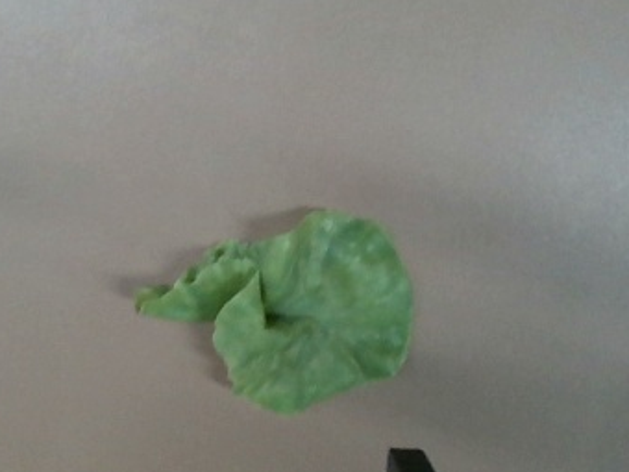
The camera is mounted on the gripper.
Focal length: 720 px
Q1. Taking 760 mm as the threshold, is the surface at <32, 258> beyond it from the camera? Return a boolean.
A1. False

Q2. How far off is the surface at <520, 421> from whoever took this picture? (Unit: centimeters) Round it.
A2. 41 cm

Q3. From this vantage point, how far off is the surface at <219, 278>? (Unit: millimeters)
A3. 371 mm

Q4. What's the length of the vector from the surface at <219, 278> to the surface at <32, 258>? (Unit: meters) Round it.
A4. 0.10 m

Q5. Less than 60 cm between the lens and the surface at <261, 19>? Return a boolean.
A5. True

